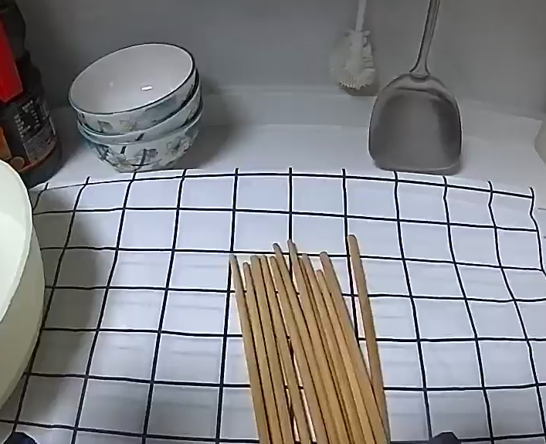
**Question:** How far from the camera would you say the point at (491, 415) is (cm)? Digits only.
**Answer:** 28.9

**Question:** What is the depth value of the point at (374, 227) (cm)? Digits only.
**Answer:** 40.3

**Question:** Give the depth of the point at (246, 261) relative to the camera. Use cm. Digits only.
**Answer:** 37.6

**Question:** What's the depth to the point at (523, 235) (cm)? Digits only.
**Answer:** 40.2

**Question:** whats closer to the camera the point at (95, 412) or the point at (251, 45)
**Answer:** point at (95, 412)

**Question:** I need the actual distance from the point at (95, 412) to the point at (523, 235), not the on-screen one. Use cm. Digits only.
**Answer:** 39.1

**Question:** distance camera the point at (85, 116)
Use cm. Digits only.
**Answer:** 37.6

